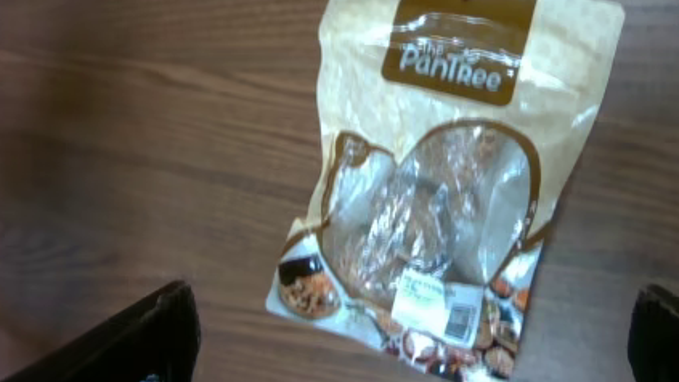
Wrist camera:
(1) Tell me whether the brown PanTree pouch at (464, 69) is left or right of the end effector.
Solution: right
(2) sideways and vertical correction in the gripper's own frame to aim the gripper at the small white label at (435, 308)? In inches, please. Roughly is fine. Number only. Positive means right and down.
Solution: 1, 6
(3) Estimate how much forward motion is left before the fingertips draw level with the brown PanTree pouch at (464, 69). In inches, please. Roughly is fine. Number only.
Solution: 7
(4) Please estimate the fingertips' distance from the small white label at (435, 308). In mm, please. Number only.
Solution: 210
